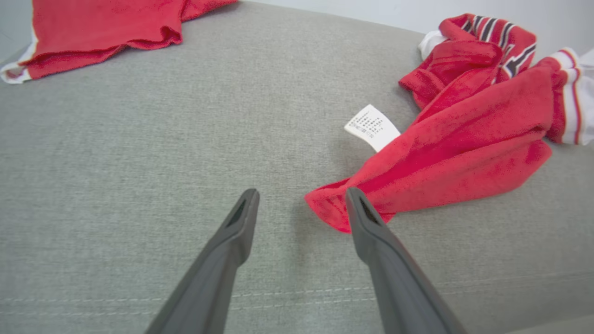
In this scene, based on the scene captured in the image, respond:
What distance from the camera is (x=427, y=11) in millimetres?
579

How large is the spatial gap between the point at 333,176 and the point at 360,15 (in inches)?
22.33

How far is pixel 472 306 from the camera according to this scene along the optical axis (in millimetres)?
131

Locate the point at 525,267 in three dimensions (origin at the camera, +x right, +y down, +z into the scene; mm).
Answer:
(157, 74, 147)

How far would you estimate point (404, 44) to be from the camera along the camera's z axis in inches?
12.19

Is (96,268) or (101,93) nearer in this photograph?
(96,268)

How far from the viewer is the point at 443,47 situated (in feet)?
0.70

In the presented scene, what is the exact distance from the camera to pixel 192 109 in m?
0.17

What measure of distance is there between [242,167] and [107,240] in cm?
8.2

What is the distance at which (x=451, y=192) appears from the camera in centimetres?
15.4

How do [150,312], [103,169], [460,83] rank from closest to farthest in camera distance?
[150,312] → [103,169] → [460,83]

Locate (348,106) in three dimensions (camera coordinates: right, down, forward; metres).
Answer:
(0.046, -0.047, 0.200)

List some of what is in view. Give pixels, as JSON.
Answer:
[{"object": "white care label", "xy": [371, 125]}, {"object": "garment", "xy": [463, 152]}]

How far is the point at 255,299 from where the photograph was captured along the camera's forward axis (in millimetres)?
116

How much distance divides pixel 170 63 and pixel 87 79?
0.06m

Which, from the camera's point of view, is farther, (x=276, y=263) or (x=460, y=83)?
(x=460, y=83)

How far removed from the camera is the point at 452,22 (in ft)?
0.79

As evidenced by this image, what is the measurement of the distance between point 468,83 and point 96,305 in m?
0.28
